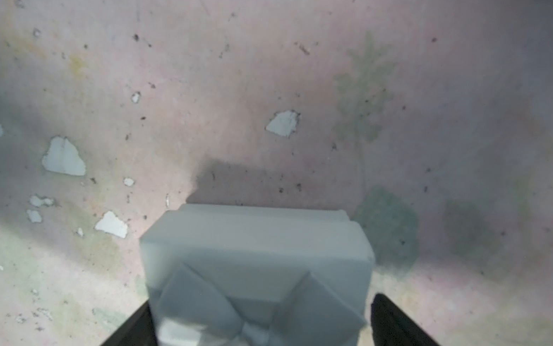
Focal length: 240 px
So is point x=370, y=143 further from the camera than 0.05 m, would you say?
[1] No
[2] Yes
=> 2
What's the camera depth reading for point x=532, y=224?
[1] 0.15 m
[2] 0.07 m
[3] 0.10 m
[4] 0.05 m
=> 3
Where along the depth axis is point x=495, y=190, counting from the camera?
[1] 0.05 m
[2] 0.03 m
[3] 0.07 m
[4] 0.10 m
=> 4
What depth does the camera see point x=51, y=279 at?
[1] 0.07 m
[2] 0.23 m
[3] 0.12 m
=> 3
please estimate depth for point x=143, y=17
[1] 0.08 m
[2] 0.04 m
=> 1
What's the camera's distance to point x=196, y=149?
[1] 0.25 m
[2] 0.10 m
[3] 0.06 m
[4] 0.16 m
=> 2
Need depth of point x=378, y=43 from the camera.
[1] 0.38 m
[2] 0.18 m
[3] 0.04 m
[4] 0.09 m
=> 4
